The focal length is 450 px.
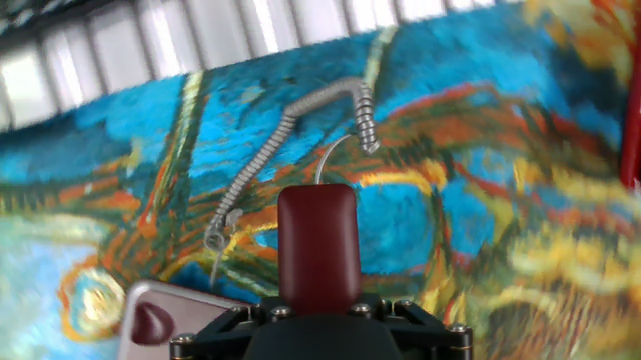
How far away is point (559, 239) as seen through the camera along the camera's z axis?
1.261 ft

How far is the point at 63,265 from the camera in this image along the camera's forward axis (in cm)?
36.9

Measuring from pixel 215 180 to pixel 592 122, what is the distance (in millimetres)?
312

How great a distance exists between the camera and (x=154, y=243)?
0.371m

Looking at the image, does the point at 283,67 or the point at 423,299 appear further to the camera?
the point at 423,299

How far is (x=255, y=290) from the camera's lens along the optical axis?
379mm

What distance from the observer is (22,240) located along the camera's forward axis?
36.5cm

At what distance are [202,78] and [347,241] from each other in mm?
241

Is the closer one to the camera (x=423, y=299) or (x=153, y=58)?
(x=153, y=58)

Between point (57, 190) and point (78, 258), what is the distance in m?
0.057

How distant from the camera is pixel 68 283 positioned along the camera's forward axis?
14.62 inches

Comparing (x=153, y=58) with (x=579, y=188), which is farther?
(x=579, y=188)

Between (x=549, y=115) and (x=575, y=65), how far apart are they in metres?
0.044

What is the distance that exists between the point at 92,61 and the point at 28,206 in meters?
0.127

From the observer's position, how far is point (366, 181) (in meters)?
0.372

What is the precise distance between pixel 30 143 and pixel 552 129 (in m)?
0.419

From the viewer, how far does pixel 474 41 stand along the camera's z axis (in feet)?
1.187

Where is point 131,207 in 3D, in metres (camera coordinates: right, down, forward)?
(-0.155, 0.017, 0.366)

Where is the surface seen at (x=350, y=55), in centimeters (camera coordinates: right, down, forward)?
(2.0, -10.4, 35.9)

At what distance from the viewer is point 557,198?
380mm

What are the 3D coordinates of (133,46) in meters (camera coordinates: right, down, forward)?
(-0.148, -0.108, 0.352)
